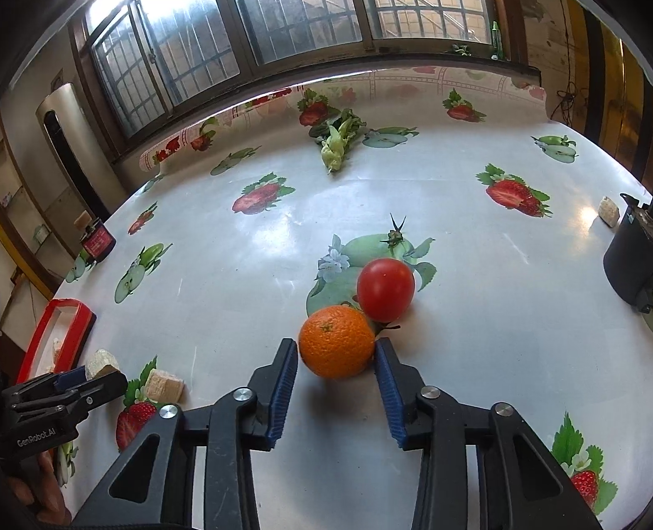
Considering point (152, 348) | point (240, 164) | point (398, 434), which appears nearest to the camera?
point (398, 434)

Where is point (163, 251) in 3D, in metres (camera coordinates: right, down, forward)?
(-0.192, -0.019, 0.257)

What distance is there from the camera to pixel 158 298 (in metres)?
0.202

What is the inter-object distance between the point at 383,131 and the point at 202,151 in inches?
15.11

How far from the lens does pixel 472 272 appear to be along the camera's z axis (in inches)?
5.67

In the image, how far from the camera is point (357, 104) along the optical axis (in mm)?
396

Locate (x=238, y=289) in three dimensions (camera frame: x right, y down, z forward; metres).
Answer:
(-0.065, 0.017, 0.182)

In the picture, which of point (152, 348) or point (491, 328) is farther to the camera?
point (152, 348)

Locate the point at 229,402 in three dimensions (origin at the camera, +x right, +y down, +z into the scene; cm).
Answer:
(-3.2, 4.4, 7.0)

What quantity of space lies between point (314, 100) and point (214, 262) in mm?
368

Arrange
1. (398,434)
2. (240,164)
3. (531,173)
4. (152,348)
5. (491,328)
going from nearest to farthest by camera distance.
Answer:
(398,434) → (491,328) → (152,348) → (531,173) → (240,164)

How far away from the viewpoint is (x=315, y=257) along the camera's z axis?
18.5cm

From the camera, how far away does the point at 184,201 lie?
1.126ft

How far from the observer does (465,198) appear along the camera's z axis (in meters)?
0.195

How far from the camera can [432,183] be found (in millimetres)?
219

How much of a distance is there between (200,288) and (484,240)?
0.736 feet

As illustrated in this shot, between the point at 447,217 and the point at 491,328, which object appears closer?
the point at 491,328

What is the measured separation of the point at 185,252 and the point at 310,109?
0.350 m

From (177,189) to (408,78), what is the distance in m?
0.459

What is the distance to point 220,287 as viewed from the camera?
18.8cm

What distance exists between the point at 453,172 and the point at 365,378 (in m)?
0.217

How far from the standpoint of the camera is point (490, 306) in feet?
0.412

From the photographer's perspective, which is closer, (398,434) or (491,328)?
(398,434)
